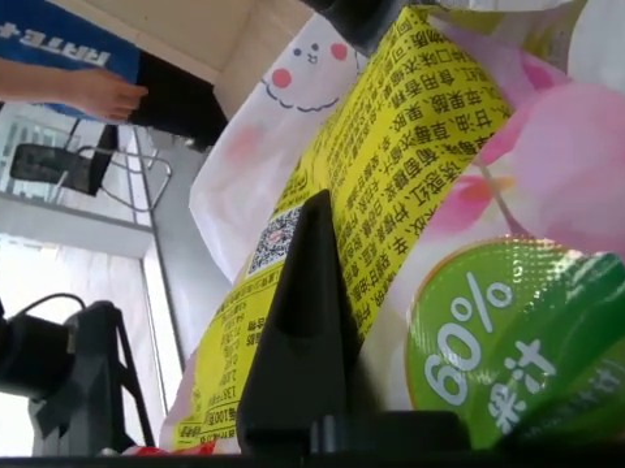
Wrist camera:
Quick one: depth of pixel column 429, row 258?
About 7.1cm
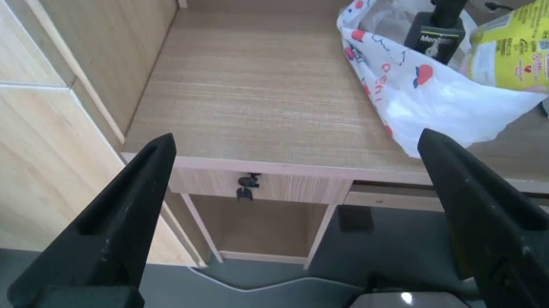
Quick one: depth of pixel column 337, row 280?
About 97.0cm
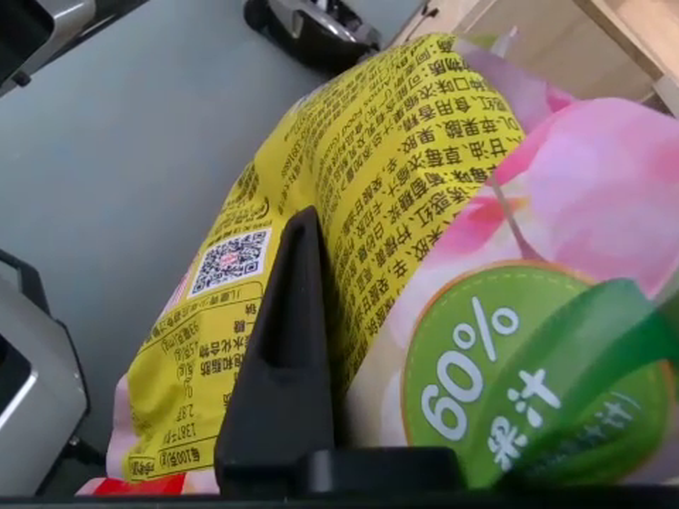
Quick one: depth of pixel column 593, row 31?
About 71.3cm
